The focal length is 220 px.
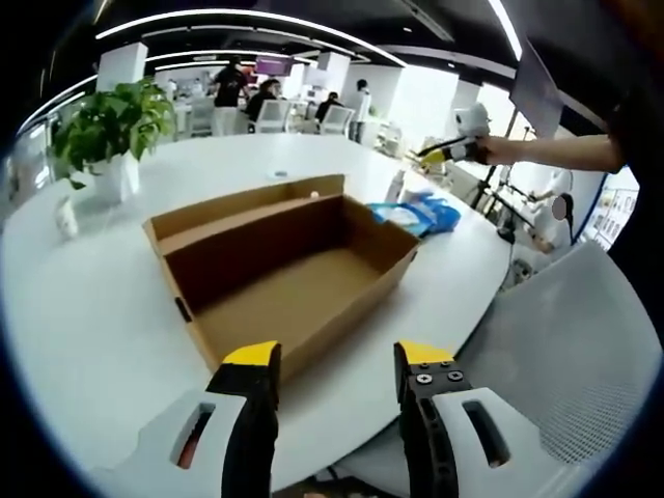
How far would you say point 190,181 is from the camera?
469 millimetres

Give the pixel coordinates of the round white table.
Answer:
[74,322]

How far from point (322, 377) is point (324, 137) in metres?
1.246

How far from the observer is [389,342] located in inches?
10.35

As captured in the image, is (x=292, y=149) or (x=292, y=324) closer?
(x=292, y=324)

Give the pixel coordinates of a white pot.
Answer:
[118, 181]

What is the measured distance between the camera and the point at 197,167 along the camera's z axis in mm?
538

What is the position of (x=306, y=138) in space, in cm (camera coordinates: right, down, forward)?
(-17.5, -57.9, 105.7)

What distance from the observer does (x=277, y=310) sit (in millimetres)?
259

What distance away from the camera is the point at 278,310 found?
26.0 centimetres

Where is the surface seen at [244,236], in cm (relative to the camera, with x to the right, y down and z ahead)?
(-11.6, -1.4, 25.1)

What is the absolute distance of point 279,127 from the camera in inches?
99.68

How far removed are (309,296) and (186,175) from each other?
513mm

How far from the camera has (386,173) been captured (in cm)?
83.8

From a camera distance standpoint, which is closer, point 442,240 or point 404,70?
point 442,240

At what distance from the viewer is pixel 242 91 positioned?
2136 mm

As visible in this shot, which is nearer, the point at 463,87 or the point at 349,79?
the point at 463,87

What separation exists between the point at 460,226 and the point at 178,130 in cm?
357.1

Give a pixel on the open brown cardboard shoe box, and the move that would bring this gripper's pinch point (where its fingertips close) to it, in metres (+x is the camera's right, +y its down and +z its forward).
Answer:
(280,269), offset (-0.084, -0.019, 0.190)

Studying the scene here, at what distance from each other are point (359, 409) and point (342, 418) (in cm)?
2.1
